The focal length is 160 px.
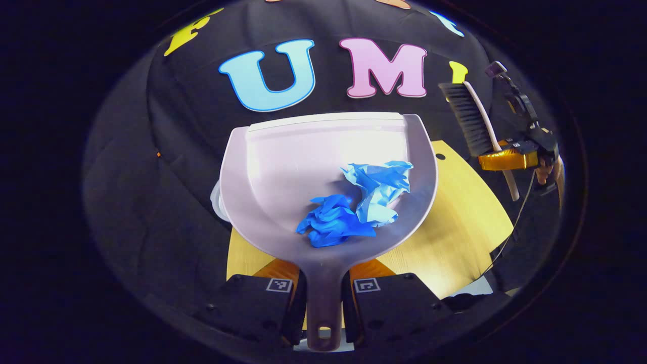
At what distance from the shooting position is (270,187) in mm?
153

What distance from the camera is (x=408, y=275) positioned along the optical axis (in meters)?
0.071

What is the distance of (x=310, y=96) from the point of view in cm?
42.9

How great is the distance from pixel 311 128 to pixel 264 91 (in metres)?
0.380

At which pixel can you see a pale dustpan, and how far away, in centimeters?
(303, 172), 15.2 centimeters

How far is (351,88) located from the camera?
1.384 feet

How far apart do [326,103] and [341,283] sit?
0.526 m

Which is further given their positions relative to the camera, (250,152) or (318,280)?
(250,152)

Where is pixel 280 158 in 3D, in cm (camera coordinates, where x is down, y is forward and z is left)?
(-2.9, 15.3, 4.1)

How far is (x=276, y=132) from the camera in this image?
0.148 meters

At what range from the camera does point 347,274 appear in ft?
0.297

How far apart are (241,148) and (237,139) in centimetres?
1.2

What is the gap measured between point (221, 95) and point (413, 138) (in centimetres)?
53.0

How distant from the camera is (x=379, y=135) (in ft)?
0.481

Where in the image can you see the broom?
(472, 121)

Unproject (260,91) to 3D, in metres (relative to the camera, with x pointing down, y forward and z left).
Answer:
(-0.314, 0.377, 0.185)

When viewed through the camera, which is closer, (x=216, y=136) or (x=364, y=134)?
(x=364, y=134)

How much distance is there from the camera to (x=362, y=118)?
14.3cm

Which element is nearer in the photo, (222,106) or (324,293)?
(324,293)
